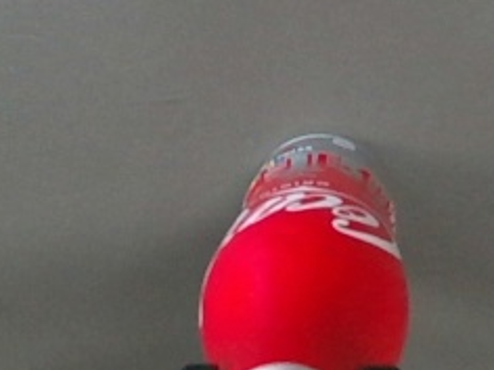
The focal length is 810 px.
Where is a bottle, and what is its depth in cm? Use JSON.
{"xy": [304, 299], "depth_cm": 15.7}
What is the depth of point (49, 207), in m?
0.30
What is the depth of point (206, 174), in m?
0.30
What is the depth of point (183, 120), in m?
0.30
